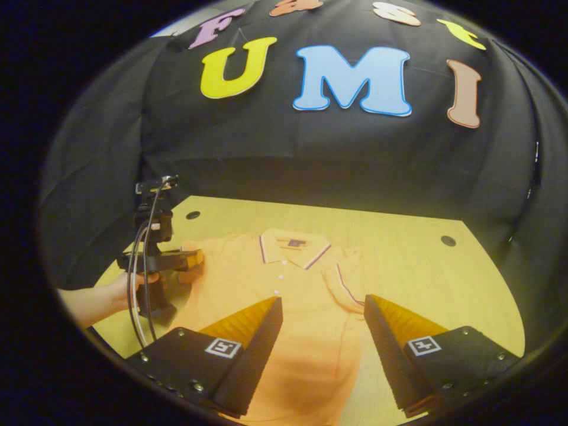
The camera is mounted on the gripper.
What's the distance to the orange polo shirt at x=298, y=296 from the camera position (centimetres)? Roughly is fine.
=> About 32 centimetres.
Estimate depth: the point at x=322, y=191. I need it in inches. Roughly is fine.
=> About 24 inches.
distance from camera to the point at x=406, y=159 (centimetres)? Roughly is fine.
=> About 46 centimetres.
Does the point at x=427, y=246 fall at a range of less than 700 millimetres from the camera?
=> Yes.
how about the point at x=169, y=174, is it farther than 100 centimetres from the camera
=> No.
